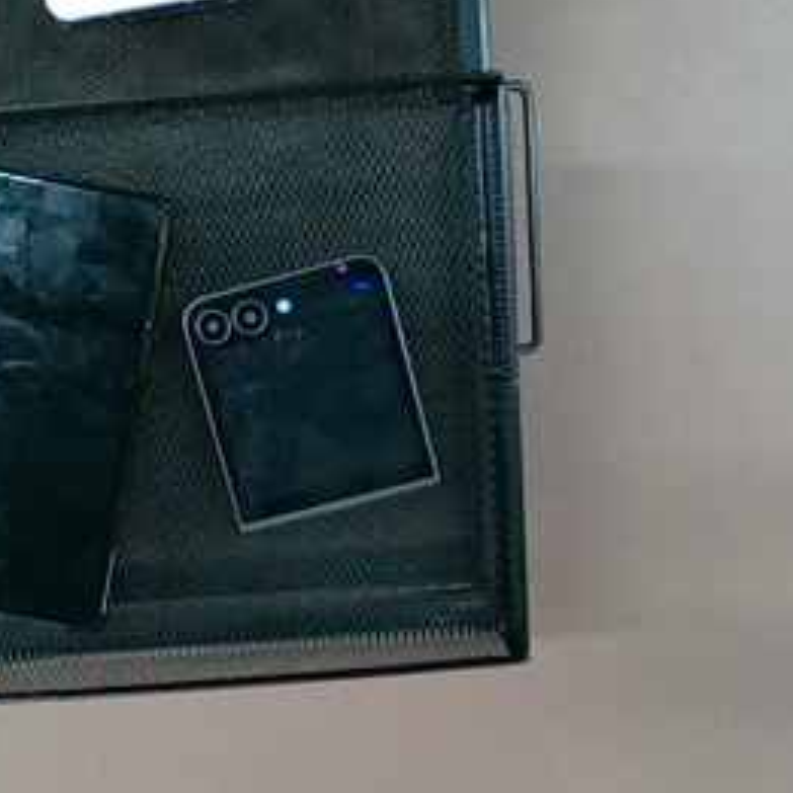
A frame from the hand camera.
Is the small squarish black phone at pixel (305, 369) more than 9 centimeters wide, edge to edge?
nope

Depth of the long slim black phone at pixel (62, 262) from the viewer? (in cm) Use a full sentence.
In this image, the depth of the long slim black phone at pixel (62, 262) is roughly 39.8 centimeters.

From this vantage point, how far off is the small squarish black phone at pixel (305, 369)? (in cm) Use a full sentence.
From the lens, the small squarish black phone at pixel (305, 369) is about 40.0 centimeters away.

